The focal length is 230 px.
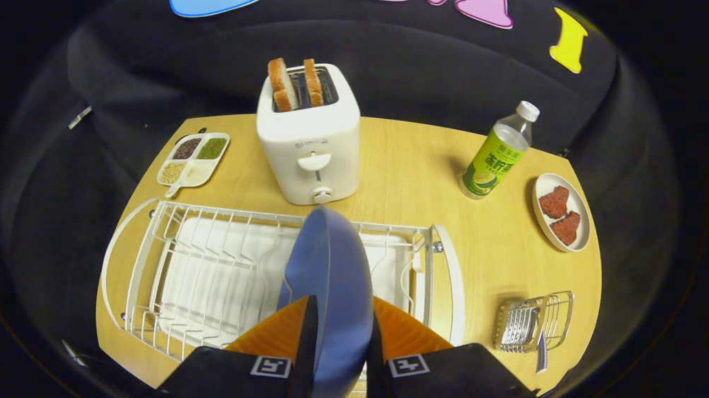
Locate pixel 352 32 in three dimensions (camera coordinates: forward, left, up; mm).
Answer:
(337, -4, 372)

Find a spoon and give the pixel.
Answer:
[540,353]

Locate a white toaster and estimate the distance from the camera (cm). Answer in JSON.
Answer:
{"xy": [308, 146], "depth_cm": 23.5}

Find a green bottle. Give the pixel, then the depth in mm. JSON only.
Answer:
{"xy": [495, 154], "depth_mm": 285}

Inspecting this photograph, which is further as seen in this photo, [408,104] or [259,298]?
[408,104]

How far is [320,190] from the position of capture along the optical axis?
0.312m

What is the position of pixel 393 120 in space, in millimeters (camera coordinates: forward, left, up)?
(495, -89, 204)

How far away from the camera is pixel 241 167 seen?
393 millimetres

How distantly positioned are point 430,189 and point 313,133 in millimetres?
245

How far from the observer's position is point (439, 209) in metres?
0.367

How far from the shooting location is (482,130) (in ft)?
1.826

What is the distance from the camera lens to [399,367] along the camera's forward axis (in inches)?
2.33

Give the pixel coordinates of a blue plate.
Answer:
(330, 274)

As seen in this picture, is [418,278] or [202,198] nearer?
[418,278]

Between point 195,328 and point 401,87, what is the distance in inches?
25.58

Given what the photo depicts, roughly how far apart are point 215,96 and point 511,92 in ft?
2.484

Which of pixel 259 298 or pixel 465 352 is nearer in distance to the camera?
pixel 465 352

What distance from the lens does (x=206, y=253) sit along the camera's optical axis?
0.289m

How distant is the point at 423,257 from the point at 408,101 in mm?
404

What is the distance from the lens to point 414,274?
0.297 meters

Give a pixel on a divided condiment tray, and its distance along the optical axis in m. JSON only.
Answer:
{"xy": [194, 159], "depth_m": 0.383}

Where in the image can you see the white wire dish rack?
(192, 274)

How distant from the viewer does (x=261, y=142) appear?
0.748 ft
